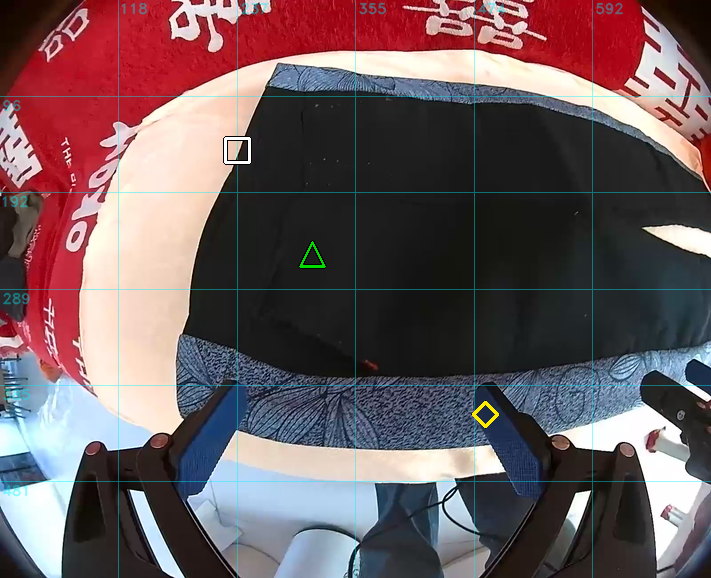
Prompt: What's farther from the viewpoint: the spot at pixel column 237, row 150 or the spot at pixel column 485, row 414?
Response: The spot at pixel column 237, row 150

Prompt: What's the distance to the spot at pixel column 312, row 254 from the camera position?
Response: ~18.7 cm

